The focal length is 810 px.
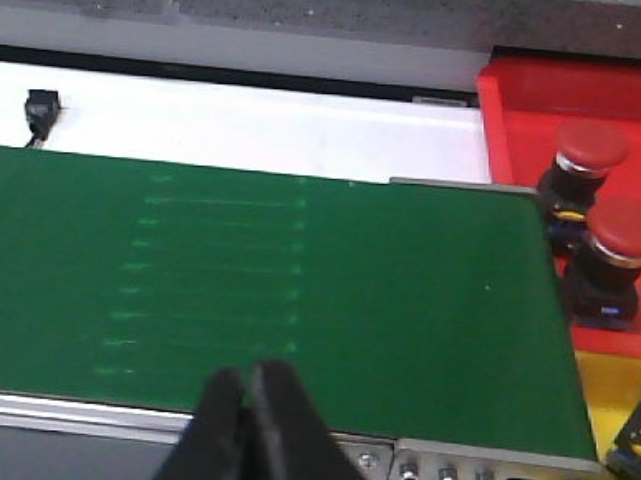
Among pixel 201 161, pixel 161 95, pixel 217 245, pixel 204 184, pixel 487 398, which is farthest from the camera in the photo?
pixel 161 95

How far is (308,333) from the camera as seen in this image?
349mm

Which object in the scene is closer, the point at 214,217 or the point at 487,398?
the point at 487,398

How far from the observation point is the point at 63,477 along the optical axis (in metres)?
0.355

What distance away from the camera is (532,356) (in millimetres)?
352

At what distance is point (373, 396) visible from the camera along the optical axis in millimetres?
330

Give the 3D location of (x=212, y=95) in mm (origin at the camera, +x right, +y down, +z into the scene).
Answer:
(-78, -105, 582)

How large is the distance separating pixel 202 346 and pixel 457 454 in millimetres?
108

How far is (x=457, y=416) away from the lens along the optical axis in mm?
328

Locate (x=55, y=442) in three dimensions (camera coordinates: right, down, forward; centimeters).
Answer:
(-10.9, 8.3, 33.0)

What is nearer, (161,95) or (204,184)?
(204,184)

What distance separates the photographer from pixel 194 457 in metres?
0.087

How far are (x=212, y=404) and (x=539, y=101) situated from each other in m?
0.526

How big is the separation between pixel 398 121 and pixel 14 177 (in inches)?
11.02

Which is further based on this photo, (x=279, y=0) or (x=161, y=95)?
(x=161, y=95)

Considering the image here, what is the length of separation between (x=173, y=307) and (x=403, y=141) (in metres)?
0.260

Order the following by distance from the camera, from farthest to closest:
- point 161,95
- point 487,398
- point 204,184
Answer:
point 161,95, point 204,184, point 487,398

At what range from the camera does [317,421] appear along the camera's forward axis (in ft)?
0.316

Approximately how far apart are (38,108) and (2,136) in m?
0.031

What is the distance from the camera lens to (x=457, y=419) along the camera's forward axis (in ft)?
1.071

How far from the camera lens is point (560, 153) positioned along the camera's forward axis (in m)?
0.448

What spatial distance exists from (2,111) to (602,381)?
0.411 metres

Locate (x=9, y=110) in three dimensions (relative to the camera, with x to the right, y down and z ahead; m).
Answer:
(-0.217, -0.091, 0.550)
